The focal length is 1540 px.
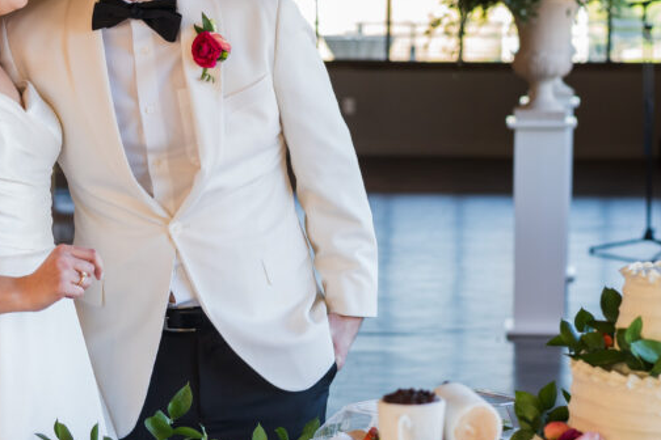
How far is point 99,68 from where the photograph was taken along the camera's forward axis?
250 centimetres

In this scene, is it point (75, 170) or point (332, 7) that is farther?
point (332, 7)

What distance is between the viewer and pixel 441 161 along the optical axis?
17.1 meters

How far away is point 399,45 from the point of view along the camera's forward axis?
18078mm

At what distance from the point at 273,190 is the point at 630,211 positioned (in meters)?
10.3

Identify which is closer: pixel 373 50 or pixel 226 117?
pixel 226 117

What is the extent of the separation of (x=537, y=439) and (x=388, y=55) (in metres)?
16.4

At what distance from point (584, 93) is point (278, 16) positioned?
1515 centimetres

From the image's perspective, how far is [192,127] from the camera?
2.57 meters

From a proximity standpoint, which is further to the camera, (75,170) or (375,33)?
(375,33)

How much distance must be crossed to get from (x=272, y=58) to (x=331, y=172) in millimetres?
231

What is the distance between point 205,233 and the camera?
101 inches

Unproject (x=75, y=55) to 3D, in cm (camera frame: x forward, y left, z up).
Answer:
(251, 42, 27)

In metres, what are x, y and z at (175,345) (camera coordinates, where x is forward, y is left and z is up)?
(2.62, 0.27, -0.21)

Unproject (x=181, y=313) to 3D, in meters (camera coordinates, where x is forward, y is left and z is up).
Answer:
(2.62, 0.25, -0.16)

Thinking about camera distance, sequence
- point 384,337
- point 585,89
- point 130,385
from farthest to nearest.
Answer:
point 585,89
point 384,337
point 130,385

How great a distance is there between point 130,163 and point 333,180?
0.38m

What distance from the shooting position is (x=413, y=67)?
58.5 feet

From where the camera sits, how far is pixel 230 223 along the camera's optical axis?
8.50 feet

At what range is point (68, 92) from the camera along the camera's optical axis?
2.52 metres

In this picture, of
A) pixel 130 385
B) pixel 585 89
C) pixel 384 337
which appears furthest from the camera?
pixel 585 89

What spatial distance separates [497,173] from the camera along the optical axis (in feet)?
51.8

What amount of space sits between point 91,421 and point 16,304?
0.26m
